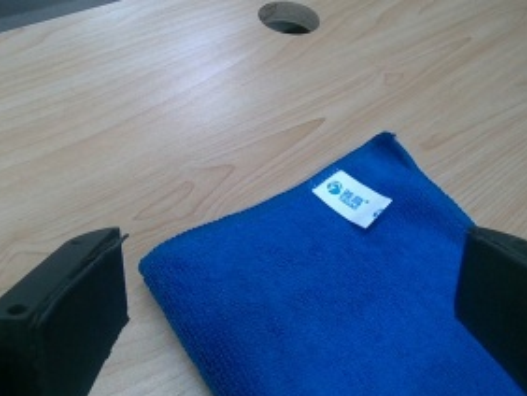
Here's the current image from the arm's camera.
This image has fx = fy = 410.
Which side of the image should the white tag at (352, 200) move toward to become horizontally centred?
Left.
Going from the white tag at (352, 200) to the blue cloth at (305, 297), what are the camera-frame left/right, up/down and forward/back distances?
Left 2.7 cm / down 4.4 cm / back 2.7 cm.
